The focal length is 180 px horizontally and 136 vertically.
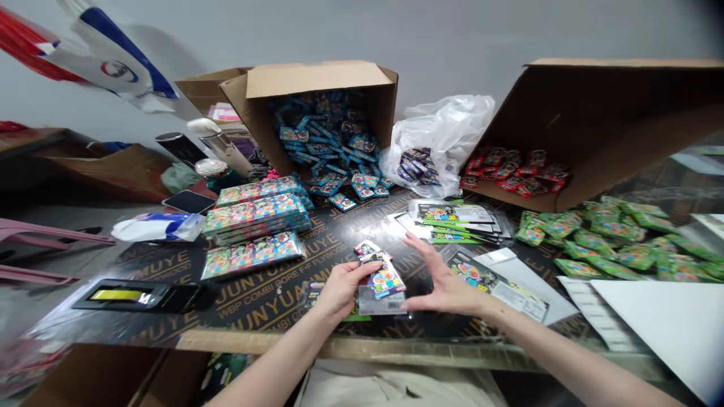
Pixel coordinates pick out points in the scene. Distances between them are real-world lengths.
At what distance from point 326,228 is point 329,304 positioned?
26.4 cm

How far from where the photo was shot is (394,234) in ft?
1.506

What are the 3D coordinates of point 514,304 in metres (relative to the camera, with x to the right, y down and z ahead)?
(0.282, 0.258, 0.337)

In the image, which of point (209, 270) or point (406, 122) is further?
point (406, 122)

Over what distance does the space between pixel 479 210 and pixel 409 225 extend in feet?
0.687

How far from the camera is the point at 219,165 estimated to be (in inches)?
19.86

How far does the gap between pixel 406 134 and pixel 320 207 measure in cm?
40.6

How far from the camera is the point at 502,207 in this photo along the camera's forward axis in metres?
0.524

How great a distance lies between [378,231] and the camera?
466 mm

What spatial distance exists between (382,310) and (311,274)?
172 millimetres

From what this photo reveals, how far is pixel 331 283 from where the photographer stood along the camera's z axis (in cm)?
26.1

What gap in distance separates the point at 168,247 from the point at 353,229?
485mm

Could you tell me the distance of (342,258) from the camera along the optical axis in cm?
41.4

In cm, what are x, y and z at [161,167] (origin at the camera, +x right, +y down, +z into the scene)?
(-161.1, -36.3, 139.6)

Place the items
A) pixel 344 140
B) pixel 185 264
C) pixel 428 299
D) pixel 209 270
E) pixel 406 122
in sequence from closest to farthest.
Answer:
pixel 428 299 → pixel 209 270 → pixel 185 264 → pixel 406 122 → pixel 344 140

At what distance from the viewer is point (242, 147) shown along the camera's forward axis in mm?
617

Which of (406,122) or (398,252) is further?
(406,122)

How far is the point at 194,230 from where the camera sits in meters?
0.470

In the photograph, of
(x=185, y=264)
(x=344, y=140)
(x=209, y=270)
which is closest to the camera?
(x=209, y=270)

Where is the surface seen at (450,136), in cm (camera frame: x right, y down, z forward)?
(21.4, -22.0, 45.0)

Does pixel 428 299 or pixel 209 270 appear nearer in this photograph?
pixel 428 299

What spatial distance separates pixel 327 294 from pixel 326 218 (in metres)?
0.288

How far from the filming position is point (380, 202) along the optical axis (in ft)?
1.803
